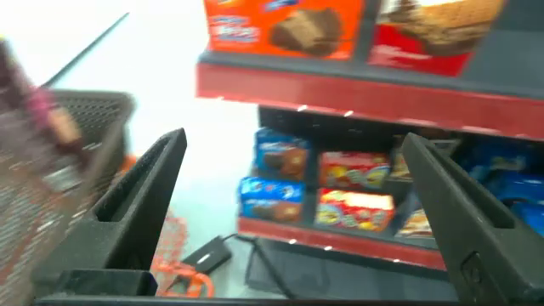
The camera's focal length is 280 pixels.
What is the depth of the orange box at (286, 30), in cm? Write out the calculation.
Physical size ≈ 17.0 cm
Endpoints: (209, 30), (358, 30)
Size in pixels = 358 − 209 = 149 px
Depth = focal length × physical size ÷ size in pixels = 280 × 17.0 ÷ 149 = 31.9 cm
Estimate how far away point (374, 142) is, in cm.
65.1
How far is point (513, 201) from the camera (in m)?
0.556
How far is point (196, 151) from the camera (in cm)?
143.3
